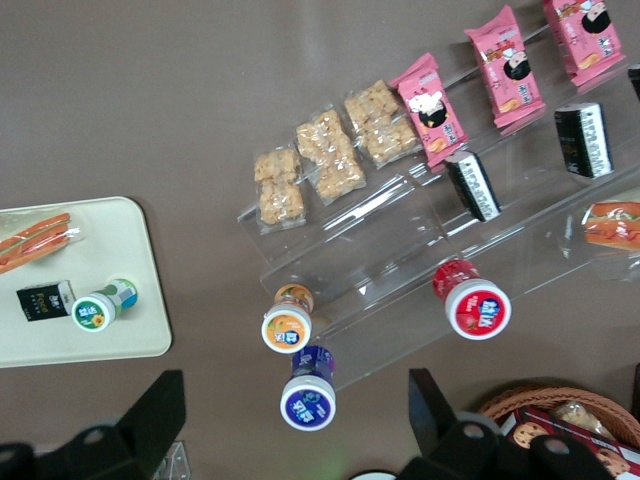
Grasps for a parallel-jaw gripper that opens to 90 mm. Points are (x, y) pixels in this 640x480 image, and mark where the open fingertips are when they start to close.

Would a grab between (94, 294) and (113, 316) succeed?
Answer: No

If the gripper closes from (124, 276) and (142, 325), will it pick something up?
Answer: No

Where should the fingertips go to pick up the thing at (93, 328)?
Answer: [[87, 285], [119, 325]]

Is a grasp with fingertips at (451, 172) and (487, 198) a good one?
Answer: No

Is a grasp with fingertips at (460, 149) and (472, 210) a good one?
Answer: No

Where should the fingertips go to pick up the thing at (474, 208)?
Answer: [[448, 196], [490, 174]]

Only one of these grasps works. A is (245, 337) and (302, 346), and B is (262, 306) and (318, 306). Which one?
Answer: B

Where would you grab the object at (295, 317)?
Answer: [[259, 309], [320, 329]]

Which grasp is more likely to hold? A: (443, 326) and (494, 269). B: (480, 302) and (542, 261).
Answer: A

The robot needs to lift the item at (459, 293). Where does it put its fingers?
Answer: [[437, 321], [503, 276]]

